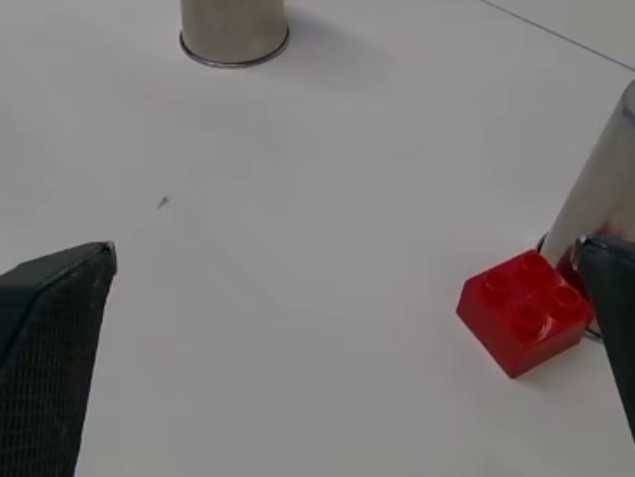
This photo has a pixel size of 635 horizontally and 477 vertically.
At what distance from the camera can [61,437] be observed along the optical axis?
0.08m

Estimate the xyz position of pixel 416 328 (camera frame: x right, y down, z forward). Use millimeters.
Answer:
(33, 30, 235)

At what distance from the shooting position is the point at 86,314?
0.294ft

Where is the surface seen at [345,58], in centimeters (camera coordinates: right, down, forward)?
(1.4, -9.0, 33.9)

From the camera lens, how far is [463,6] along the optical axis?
1.213 ft

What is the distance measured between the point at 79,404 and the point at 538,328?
0.16 m

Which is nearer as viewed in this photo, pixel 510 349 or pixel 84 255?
pixel 84 255

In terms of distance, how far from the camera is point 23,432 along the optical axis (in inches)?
2.68

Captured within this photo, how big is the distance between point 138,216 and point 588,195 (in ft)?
0.53

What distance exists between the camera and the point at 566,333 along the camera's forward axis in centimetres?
21.5

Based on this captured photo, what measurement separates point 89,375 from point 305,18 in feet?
0.99

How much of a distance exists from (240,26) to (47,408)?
0.27m

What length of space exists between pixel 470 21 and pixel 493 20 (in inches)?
0.49

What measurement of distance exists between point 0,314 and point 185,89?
0.26 m

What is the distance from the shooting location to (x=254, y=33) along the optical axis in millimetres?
326

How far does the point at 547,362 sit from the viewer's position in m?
0.23

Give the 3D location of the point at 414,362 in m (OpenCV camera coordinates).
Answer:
(0.031, 0.040, 0.226)

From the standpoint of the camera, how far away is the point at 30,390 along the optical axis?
0.07 meters

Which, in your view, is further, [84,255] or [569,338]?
[569,338]

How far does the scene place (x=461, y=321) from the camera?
0.777ft
